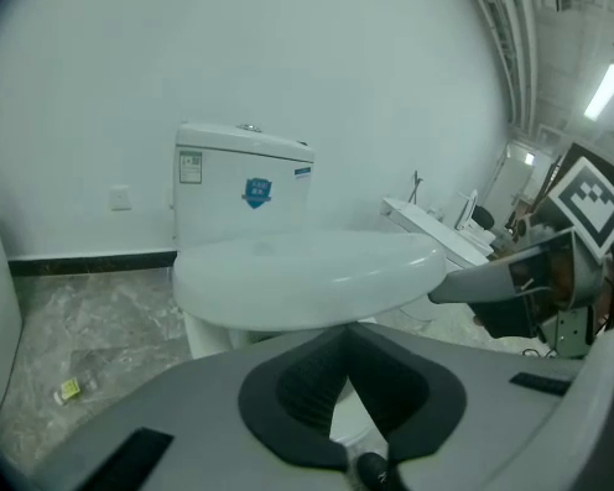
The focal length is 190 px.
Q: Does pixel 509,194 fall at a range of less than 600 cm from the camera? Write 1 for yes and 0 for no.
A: 1
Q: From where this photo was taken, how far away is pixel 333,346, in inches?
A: 3.6
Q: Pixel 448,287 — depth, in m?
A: 0.127
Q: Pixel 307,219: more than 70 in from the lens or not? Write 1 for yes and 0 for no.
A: 0
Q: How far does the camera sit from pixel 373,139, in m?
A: 0.965
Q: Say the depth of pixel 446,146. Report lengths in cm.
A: 133.1
